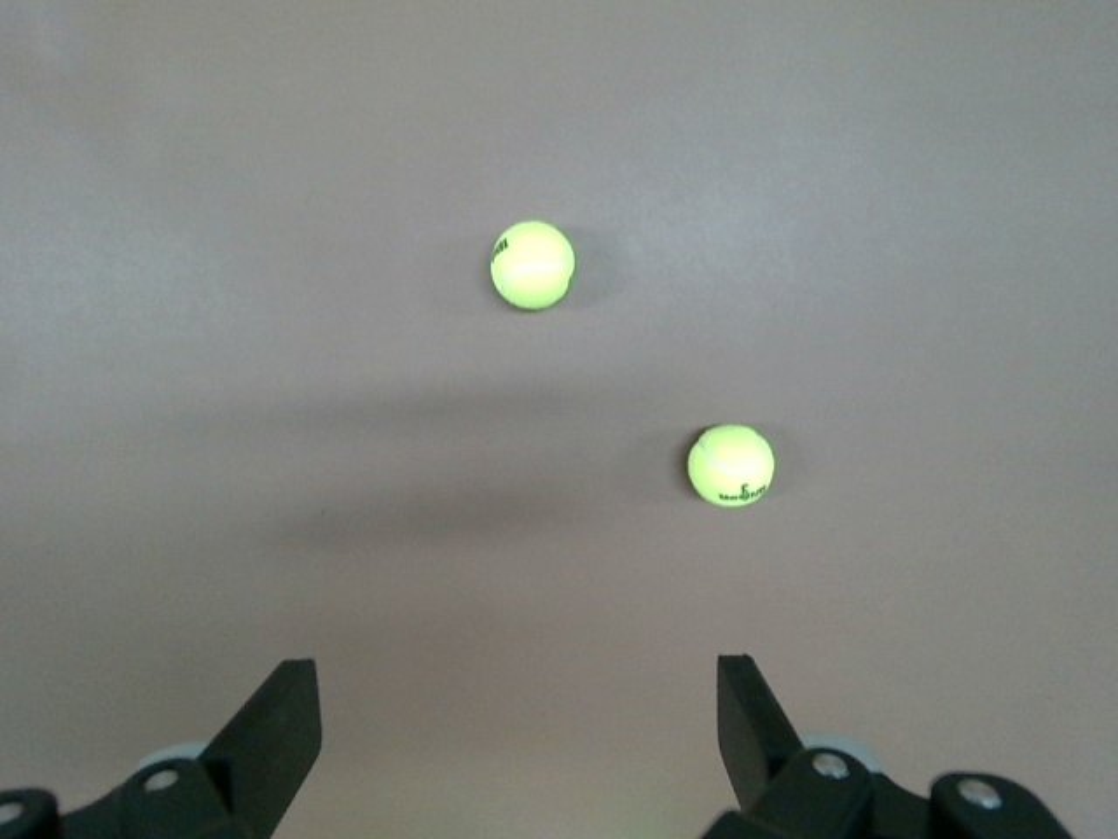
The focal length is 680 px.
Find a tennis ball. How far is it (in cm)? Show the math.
Position in the image: (533, 254)
Opposite edges: (532, 221), (532, 308)
Span in pixels = 308 - 221 = 87 px
True span ≈ 6.8 cm
Distance = focal length × true span / span in pixels = 680 × 6.8 / 87 = 53.1 cm
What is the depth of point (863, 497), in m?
0.598
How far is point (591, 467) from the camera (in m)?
0.603
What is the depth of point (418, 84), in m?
0.553
